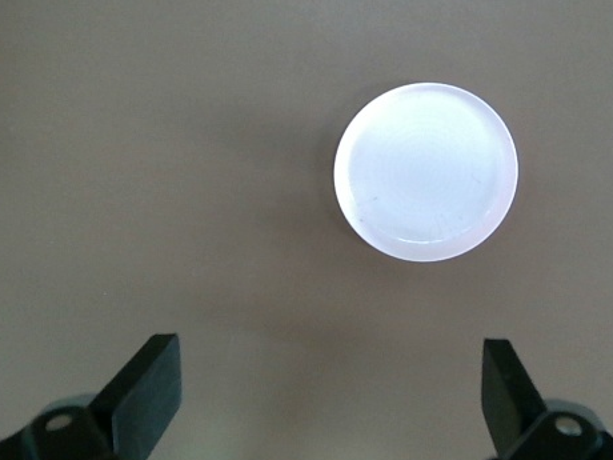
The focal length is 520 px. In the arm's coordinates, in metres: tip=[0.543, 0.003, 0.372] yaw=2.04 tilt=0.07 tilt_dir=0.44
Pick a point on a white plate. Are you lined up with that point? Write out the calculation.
White plate: at (427, 172)
Going straight down, the gripper lands at: (356, 154)
Error right in the image ≈ 0.073 m
Error up in the image ≈ -0.021 m
Image right, in the arm's axes = (cos(yaw), sin(yaw)) = (cos(2.04), sin(2.04)) = (-0.452, 0.892)
Image up, in the arm's axes = (-sin(yaw), cos(yaw)) = (-0.892, -0.452)
Move = error right * image right + error up * image up = 0.073 * (-0.452, 0.892) + (-0.021) * (-0.892, -0.452) = (-0.014, 0.075) m
Target = tip + move = (0.543, 0.003) + (-0.014, 0.075) = (0.529, 0.078) m
Distance to move = sqrt((-0.014)^2 + 0.075^2) = 0.076 m
Lined up (within 0.02 m)? 0.076 >= 0.02, so no
